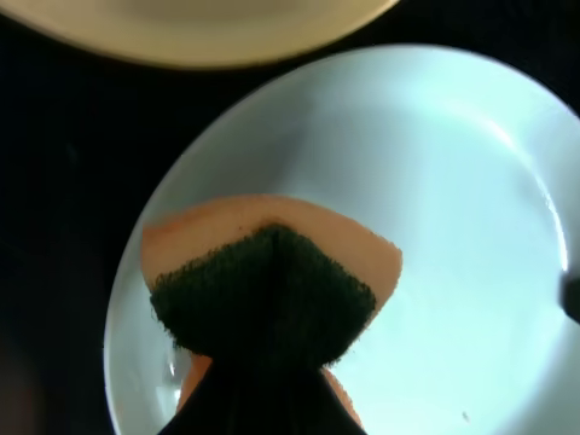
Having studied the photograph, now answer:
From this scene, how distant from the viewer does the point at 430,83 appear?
138 mm

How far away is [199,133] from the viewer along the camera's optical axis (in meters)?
0.126

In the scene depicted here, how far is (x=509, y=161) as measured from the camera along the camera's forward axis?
15.5cm

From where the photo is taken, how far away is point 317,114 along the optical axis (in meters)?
0.133

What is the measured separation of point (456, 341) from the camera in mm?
162

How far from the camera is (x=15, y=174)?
114 millimetres

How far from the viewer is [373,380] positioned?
155 millimetres

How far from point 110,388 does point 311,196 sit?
0.094 m

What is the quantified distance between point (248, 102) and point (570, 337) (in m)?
0.167

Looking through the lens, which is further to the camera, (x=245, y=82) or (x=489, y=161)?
(x=489, y=161)

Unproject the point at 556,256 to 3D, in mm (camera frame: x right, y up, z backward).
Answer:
(109, -16, -168)

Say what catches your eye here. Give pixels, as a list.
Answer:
- scouring sponge (265, 284)

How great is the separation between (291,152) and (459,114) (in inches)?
2.49

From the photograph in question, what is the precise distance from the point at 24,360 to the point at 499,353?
0.594 ft

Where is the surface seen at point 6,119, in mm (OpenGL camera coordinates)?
(-86, 30, -112)

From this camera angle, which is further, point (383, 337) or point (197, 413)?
point (383, 337)

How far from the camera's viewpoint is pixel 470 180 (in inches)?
5.98

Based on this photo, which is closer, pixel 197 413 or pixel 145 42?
pixel 197 413
